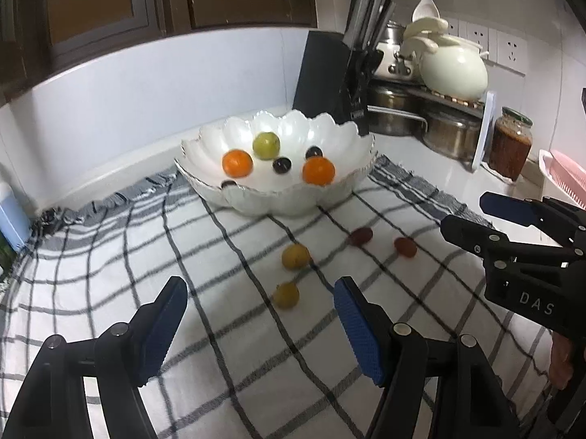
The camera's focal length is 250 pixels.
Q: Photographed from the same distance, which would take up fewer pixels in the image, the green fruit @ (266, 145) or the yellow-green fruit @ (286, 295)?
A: the yellow-green fruit
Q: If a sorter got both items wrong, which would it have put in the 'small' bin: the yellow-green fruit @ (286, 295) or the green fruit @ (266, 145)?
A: the green fruit
